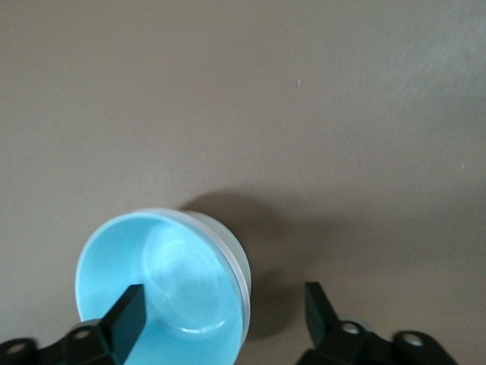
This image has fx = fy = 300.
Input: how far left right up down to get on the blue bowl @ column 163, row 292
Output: Left: 48 mm / down: 25 mm
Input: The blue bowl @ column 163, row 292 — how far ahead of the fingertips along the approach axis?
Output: About 48 mm
